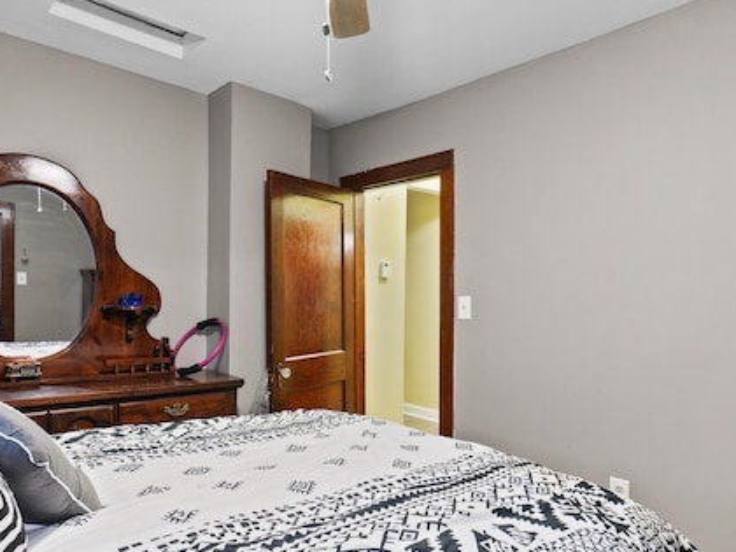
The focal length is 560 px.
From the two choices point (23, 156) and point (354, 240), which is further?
point (354, 240)

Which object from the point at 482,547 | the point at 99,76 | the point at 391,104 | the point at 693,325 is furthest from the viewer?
the point at 391,104

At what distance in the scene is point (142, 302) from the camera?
10.0ft

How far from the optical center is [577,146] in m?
2.74

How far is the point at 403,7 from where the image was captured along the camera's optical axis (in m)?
2.40

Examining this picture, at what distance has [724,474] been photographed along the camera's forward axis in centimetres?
225

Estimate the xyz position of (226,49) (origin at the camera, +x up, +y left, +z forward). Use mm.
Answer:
(1134, 711, 2814)

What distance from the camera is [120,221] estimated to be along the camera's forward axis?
3029 millimetres

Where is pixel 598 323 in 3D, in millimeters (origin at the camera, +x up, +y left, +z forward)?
(-220, -1065, 2634)

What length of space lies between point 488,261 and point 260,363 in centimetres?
144

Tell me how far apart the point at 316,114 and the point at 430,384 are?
9.65 feet

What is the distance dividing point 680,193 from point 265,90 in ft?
7.48

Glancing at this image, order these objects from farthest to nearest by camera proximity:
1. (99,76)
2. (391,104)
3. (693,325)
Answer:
1. (391,104)
2. (99,76)
3. (693,325)

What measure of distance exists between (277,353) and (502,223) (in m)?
1.46

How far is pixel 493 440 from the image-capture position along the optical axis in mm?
3011

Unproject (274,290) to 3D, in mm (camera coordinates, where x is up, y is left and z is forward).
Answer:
(-83, 553, 3285)

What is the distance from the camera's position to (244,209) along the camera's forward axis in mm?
3269

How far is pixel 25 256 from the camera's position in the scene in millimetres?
2729

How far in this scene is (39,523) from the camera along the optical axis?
1118 millimetres

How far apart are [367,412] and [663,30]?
3.21 metres

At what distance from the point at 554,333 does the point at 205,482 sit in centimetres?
193

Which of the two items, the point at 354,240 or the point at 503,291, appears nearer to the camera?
the point at 503,291

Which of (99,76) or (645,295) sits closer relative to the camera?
(645,295)
